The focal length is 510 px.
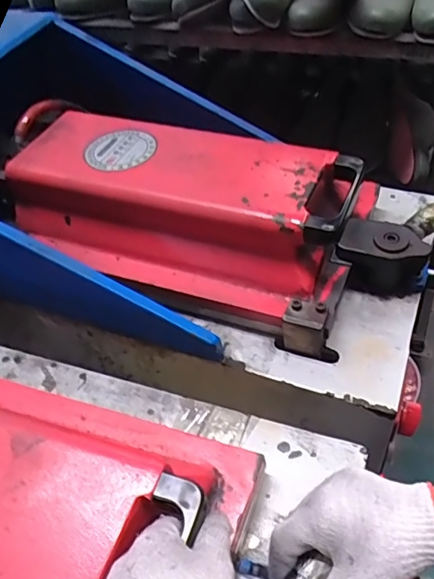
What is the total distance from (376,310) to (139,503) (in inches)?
15.54

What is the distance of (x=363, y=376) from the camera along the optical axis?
0.587m

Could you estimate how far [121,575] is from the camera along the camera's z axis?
33.6 centimetres

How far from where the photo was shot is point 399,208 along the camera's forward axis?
78.4 cm

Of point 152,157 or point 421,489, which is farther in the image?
point 152,157

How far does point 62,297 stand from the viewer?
666mm

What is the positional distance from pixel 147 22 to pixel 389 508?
78.9 centimetres

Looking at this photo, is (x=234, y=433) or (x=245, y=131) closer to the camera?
(x=234, y=433)

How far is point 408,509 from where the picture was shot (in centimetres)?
38.6

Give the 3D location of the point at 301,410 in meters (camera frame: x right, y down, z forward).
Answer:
(0.106, 0.151, 0.628)

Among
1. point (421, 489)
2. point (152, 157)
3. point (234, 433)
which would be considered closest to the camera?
point (421, 489)

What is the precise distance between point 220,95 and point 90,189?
704 mm

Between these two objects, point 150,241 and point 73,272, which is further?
point 150,241

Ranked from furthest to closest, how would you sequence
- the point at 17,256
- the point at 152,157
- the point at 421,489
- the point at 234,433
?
the point at 152,157
the point at 17,256
the point at 234,433
the point at 421,489

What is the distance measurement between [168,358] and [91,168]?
0.888ft

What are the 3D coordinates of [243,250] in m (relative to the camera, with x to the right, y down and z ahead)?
(0.033, -0.048, 0.633)

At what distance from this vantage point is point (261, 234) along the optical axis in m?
0.604

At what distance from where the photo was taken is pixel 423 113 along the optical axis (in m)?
0.988

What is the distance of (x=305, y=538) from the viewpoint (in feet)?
1.285

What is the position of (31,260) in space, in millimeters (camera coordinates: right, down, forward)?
(-218, -34, 630)

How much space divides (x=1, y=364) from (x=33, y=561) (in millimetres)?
346

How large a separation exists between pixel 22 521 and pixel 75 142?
51.5 centimetres

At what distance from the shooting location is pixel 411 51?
731mm
